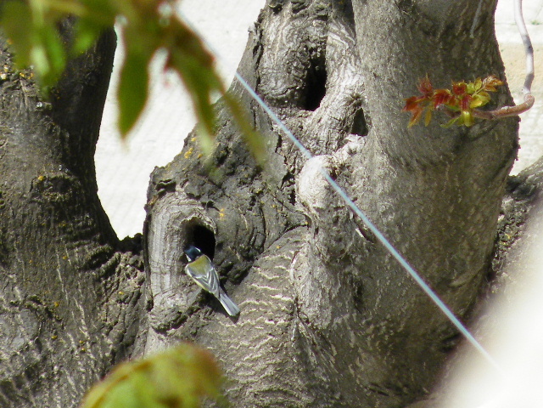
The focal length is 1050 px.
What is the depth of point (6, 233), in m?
1.866
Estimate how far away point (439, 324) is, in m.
1.539
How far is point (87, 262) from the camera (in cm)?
194.8
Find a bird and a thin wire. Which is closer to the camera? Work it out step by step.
Bird: pixel (208, 277), depth: about 178.4 cm
Thin wire: pixel (364, 218), depth: about 146.7 cm
Depths: 146.7 < 178.4
Closer: thin wire
